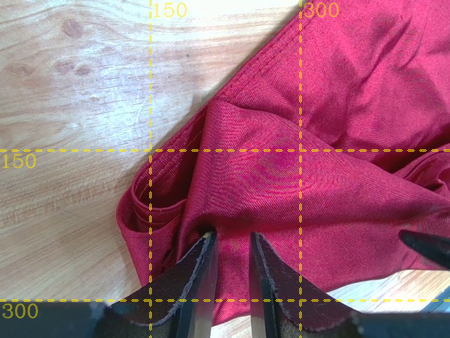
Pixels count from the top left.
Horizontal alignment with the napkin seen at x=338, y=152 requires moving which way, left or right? right
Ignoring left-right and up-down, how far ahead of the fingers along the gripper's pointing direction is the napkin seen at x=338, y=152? 0.049 m
